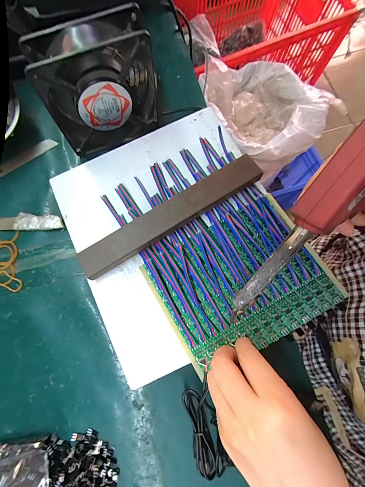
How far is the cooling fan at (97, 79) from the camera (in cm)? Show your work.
Opposite edges: (75, 19), (117, 147)
Physical size: about 15.4 cm
Size in the image = sqrt((117 - 75)^2 + (147 - 19)^2) = 135 px
Focal length: about 230 px
Depth = focal length * physical size / size in the image = 230 * 15.4 / 135 = 26.2 cm
